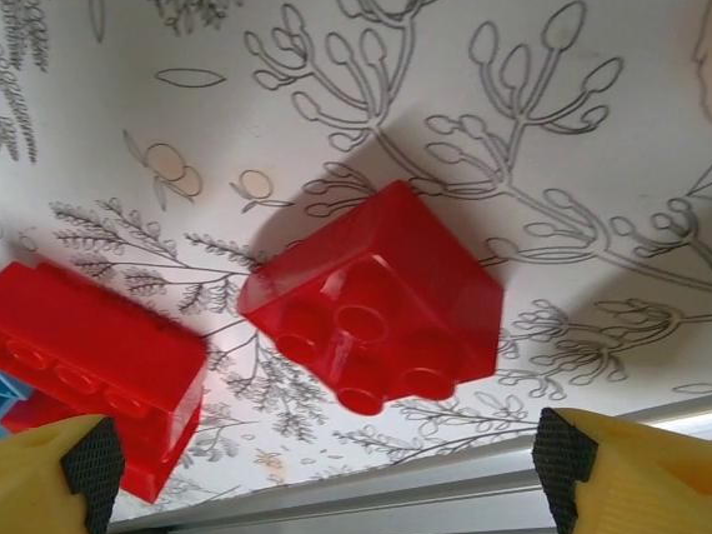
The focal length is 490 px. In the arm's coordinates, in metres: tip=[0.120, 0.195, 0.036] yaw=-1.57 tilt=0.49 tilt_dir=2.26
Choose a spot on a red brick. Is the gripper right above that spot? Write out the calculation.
Red brick: pixel (375, 304)
Going straight down, the gripper lands at: (339, 406)
Error right in the image ≈ 0.005 m
Error up in the image ≈ 0.033 m
Image right, in the arm's axes = (cos(yaw), sin(yaw)) = (cos(-1.57), sin(-1.57)) = (0.001, -1.000)
Image up, in the arm's axes = (-sin(yaw), cos(yaw)) = (1.000, 0.001)
Move = error right × image right + error up × image up = 0.005 × (0.001, -1.000) + 0.033 × (1.000, 0.001) = (0.033, -0.005) m
New position = tip + move = (0.120, 0.195) + (0.033, -0.005) = (0.153, 0.190) m
Length of the move = √(0.033² + (-0.005)²) = 0.033 m
Lined up (within 0.02 m)? 0.033 ≥ 0.02, so no
